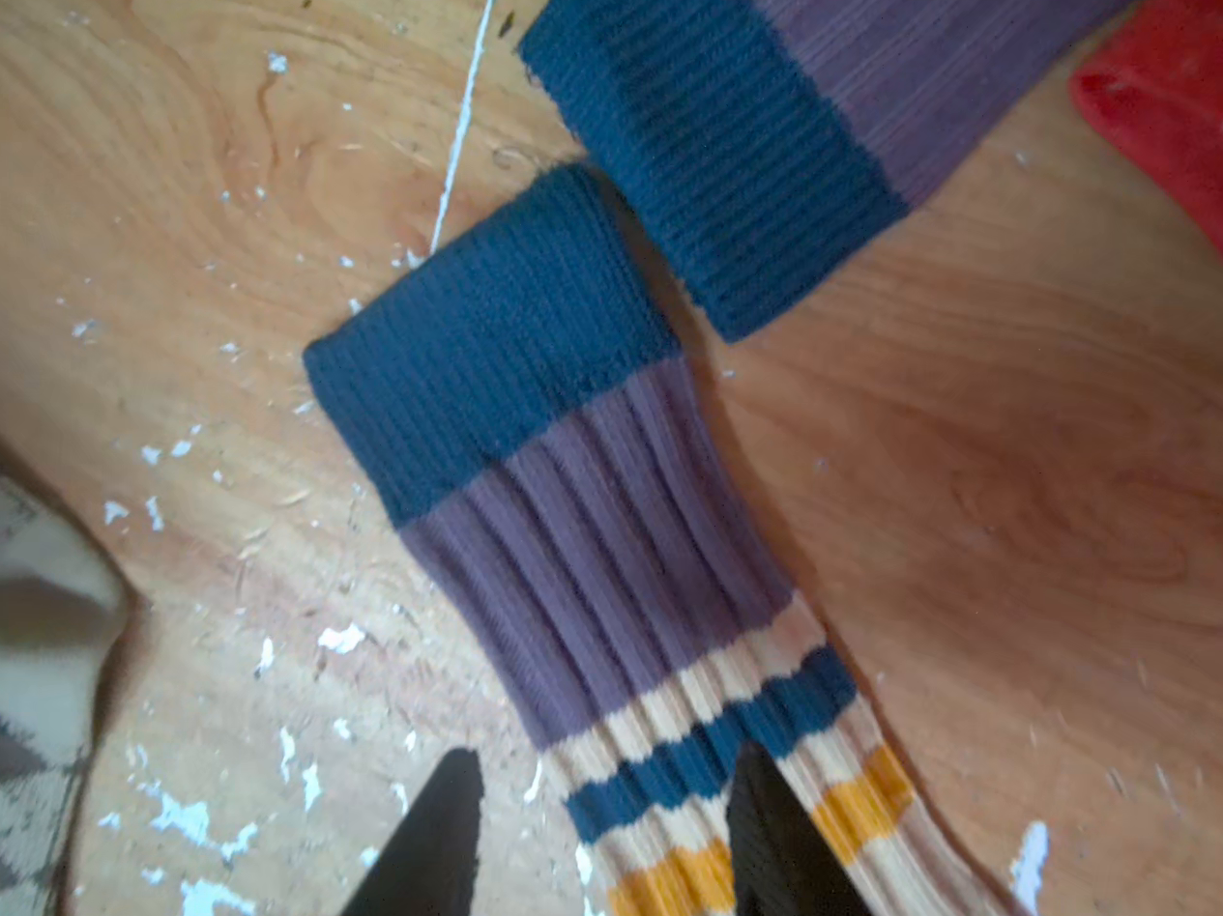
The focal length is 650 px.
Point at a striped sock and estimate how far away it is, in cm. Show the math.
Pixel: (502, 387)
Edge pixels: (532, 738), (793, 589)
Size in pixels = sqrt((793 - 532)**2 + (738 - 589)**2) = 301 px
Actual size ~ 6.3 cm
Depth = focal length * actual size / size in pixels = 650 * 6.3 / 301 = 13.6 cm
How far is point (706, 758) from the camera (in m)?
0.14
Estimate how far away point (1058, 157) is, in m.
0.13
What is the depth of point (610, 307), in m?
0.13
